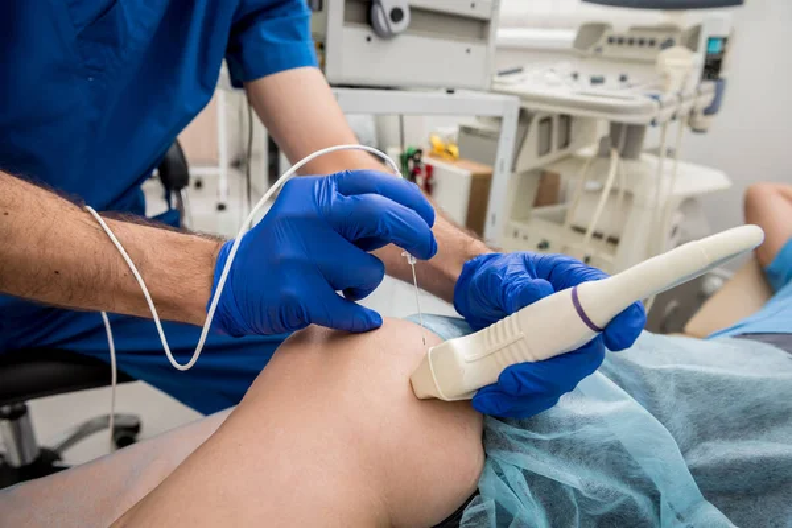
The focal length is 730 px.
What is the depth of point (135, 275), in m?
0.55
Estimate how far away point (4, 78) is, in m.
0.68
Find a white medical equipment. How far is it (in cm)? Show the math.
Location: (566, 318)
Edges: (413, 390), (759, 229)
Apparent size = √((759 - 413)² + (390 - 229)²) = 382 px
True size ≈ 24.1 cm
Depth = focal length · true size / apparent size = 730 · 24.1 / 382 = 46.1 cm
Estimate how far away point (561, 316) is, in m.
0.46
